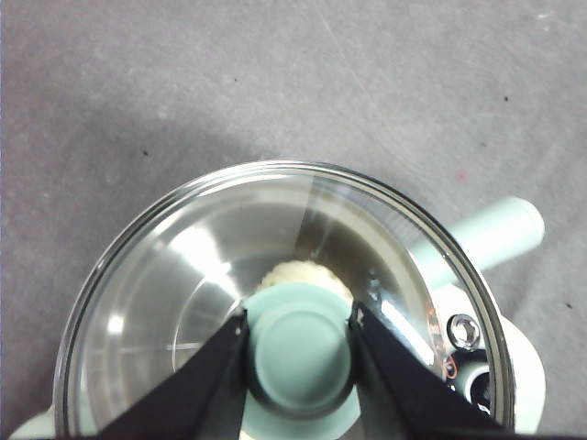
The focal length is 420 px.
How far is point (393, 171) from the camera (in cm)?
36.1
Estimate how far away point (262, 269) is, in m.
0.186
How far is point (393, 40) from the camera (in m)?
0.394
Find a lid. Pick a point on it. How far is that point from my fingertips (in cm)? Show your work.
Where the fingertips would meet: pixel (303, 320), depth ≈ 12.3 cm
Lid: pixel (310, 237), depth ≈ 18.2 cm
Forward = object depth - fingertip depth = 18.2 - 12.3 = 5.9 cm
Right of the fingertips ≈ 0.3 cm
Down from the fingertips ≈ -2.2 cm
Distance = √(forward² + right² + down²) = √(5.9² + 0.3² + (-2.2)²) = 6.3 cm
